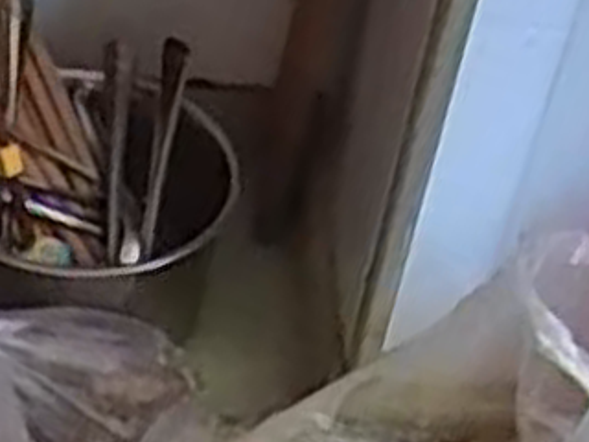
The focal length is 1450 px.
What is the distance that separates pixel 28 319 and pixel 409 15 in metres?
0.317

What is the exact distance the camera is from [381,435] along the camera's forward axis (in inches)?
26.35

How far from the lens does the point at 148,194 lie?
72.8cm

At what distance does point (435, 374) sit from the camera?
65.9 centimetres

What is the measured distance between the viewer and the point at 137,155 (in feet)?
2.430

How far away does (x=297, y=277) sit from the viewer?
0.784 meters

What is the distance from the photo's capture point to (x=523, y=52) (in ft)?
1.842

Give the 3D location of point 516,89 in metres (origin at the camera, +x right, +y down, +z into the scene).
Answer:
(0.087, -0.052, 0.578)

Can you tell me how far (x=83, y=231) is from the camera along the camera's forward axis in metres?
0.703

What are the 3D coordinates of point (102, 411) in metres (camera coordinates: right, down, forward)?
(-0.082, 0.082, 0.614)

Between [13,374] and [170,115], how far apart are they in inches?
7.97

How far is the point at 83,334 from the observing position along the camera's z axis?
2.023 feet

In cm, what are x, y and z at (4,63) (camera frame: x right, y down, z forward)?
(-14.6, -7.9, 72.3)

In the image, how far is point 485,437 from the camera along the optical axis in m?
0.665
